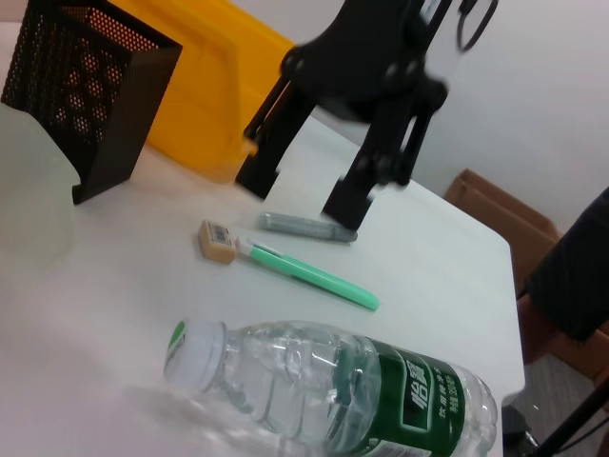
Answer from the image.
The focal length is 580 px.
Okay, pixel <471, 123> versus pixel <193, 304>: which one's closer to the camera?
pixel <193, 304>

Measure pixel <459, 157> to pixel <580, 128>, straight line. Roughly is fine. Write numbers in words.
sixty centimetres

How far is pixel <583, 51> from me, looking through this camera? Roughly is fine. Write numbers in words.
two hundred eighty-one centimetres

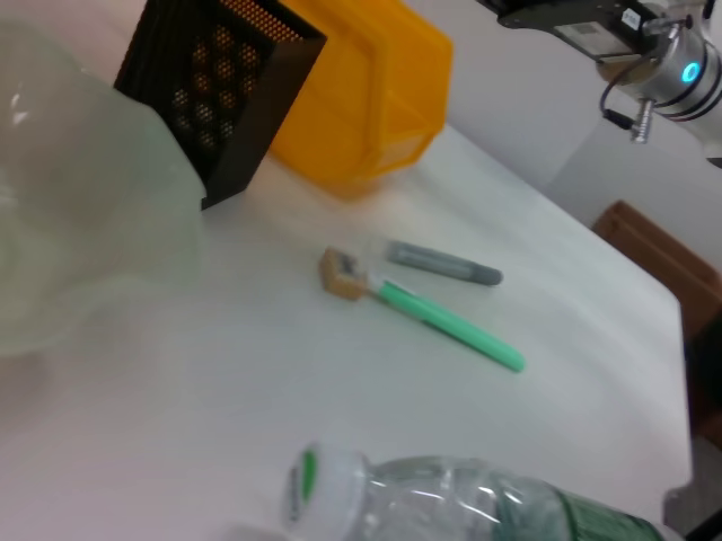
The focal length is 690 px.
Okay, pixel <33, 45> versus pixel <710, 409>: which one's closer to the camera?
pixel <33, 45>

Measure pixel <353, 384> to pixel <33, 45>, straight line. Roughly is fine. Write numbers in words.
twenty-two centimetres

How far is pixel <353, 384> from me, looking through this camera? Roughly is fine. Write numbers in words.
thirty-five centimetres

